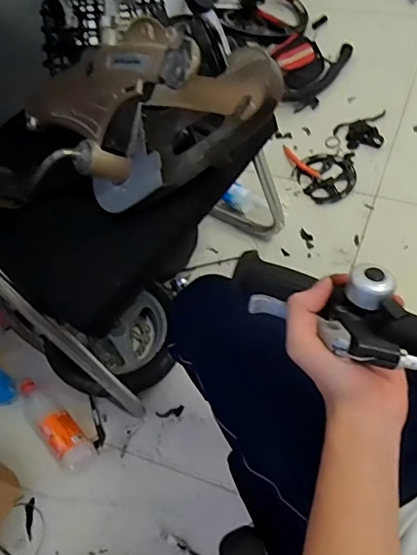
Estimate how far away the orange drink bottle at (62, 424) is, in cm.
103.0
